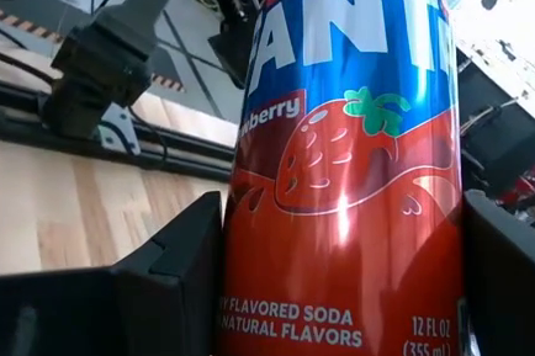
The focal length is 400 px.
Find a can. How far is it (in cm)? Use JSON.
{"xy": [340, 296], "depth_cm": 7.7}
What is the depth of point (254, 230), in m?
0.085
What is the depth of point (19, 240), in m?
0.348
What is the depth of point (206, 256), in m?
0.080
